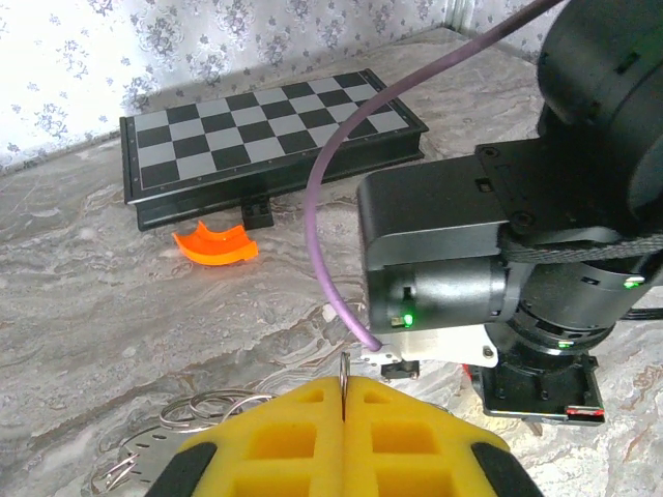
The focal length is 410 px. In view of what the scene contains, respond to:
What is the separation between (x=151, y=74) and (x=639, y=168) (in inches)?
24.75

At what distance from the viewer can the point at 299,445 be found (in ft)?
0.238

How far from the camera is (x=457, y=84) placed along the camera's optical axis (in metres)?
0.656

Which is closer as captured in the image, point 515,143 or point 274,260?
point 515,143

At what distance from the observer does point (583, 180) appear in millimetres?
147

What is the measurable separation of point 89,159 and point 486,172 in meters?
0.548

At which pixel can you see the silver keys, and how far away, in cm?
[139,456], 29.3 cm

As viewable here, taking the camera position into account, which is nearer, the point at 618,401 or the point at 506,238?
the point at 506,238

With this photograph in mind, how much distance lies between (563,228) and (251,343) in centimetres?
27.9

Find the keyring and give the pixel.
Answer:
(343, 367)

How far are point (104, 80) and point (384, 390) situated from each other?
62.5cm

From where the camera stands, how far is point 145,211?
0.437 m

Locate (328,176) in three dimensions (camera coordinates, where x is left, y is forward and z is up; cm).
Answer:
(0.9, 49.4, 8.8)

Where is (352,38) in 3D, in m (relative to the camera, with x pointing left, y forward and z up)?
(-0.030, 0.750, 0.391)

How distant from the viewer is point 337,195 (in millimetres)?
479

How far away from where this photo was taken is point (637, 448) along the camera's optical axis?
291 mm

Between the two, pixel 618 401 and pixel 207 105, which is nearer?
pixel 618 401

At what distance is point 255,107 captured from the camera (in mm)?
537

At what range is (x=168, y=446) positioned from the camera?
0.974ft
